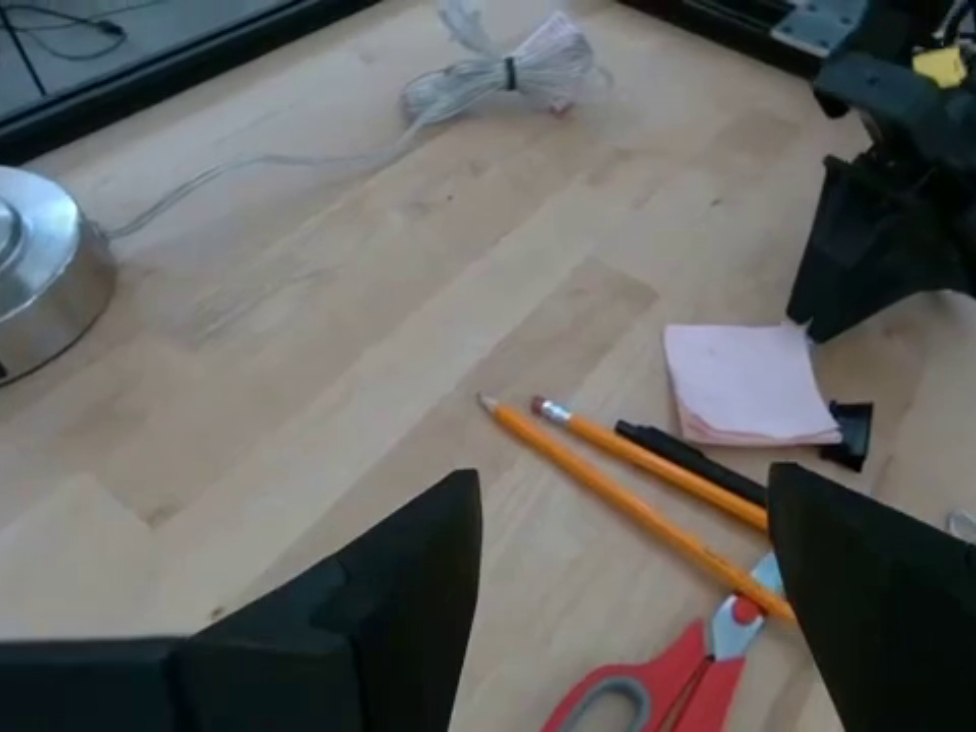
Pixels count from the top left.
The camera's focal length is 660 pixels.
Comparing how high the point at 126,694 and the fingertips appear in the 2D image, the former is lower.
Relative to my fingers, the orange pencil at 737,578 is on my right.
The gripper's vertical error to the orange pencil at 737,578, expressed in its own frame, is 11.3 centimetres down.
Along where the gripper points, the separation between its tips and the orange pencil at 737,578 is 12.4 centimetres.
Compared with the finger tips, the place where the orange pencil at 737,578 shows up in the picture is lower.
